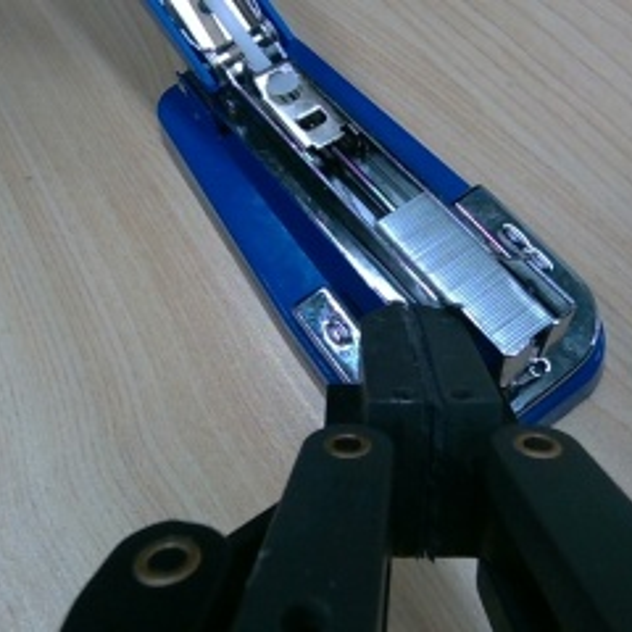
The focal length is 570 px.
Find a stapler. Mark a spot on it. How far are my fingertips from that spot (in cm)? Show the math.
Where the fingertips would meet: pixel (402, 348), depth ≈ 11.2 cm
Stapler: pixel (364, 230), depth ≈ 11.7 cm
Forward = object depth − fingertip depth = 11.7 − 11.2 = 0.5 cm
Right of the fingertips ≈ -0.7 cm
Down from the fingertips ≈ -2.4 cm
Total distance = √(forward² + right² + down²) = √(0.5² + (-0.7)² + (-2.4)²) = 2.5 cm
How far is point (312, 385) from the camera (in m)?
0.132
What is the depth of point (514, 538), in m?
0.062
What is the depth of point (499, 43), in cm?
17.6
